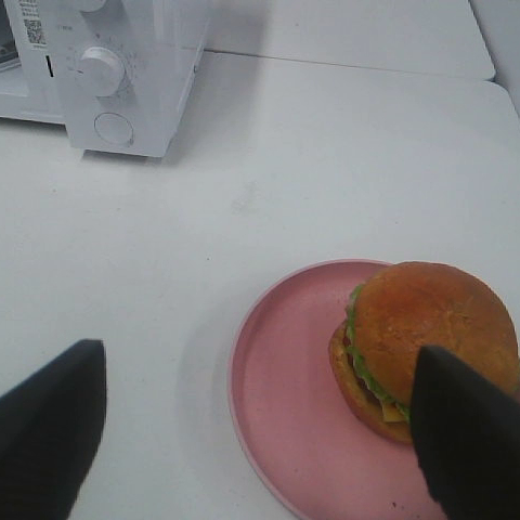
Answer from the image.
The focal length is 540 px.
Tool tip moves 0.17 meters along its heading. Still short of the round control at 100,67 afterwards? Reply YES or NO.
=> YES
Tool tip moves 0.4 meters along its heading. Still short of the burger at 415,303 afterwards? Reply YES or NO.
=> NO
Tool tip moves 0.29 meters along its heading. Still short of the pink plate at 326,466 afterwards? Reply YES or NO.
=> NO
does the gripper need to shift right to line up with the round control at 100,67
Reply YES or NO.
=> NO
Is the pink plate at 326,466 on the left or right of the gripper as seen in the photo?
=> right
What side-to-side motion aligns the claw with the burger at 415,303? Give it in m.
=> 0.093 meters right
